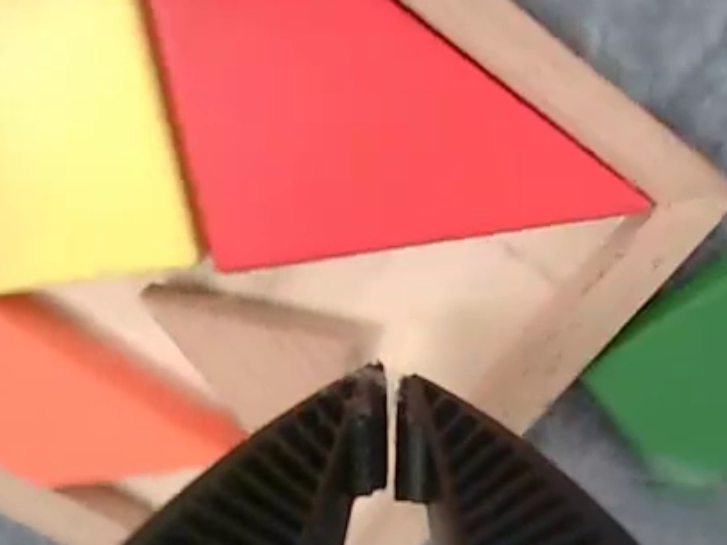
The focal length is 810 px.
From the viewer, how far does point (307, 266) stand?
141mm

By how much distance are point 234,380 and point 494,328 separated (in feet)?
0.156

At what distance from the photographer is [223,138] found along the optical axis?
124 millimetres

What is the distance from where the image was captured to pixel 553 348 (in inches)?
5.39

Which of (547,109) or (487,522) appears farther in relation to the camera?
(547,109)

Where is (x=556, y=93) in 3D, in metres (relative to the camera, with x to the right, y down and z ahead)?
(0.029, -0.027, 0.121)

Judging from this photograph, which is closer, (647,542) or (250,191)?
(250,191)

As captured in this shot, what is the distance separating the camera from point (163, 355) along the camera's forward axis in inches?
5.84

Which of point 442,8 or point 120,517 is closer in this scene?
point 442,8

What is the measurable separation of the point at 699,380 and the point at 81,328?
0.359ft

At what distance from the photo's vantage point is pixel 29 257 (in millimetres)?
134

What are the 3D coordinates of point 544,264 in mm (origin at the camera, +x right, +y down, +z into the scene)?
(31, -1, 138)

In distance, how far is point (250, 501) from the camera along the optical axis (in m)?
0.098

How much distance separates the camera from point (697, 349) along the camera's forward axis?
138 millimetres

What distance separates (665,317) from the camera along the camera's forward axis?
0.446 ft

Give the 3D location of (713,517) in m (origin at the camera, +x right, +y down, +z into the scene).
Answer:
(0.071, 0.050, 0.161)

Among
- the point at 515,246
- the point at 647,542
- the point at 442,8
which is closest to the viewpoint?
the point at 442,8

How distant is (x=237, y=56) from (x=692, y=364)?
0.302 feet

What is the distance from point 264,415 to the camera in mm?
150

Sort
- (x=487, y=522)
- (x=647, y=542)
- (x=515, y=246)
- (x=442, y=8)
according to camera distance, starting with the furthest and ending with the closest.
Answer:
(x=647, y=542), (x=515, y=246), (x=442, y=8), (x=487, y=522)

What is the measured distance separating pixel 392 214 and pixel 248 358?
39 millimetres

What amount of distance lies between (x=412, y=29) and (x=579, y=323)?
0.183 ft

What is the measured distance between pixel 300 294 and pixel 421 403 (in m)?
0.037
